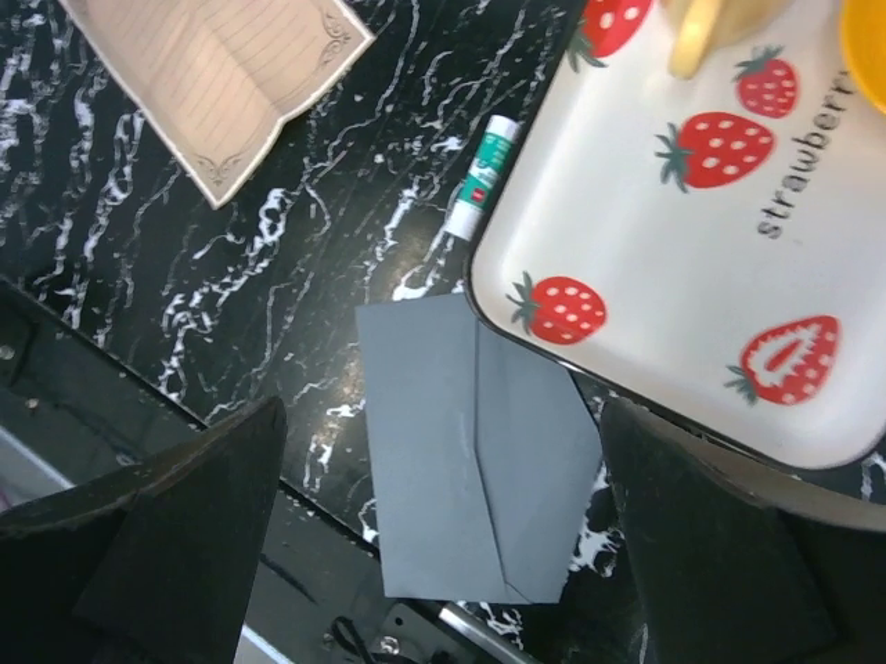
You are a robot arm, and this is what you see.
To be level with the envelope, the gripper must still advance 11 cm.
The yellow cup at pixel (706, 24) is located 22 cm from the end effector's fingertips.
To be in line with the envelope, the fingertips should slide 3 cm right.
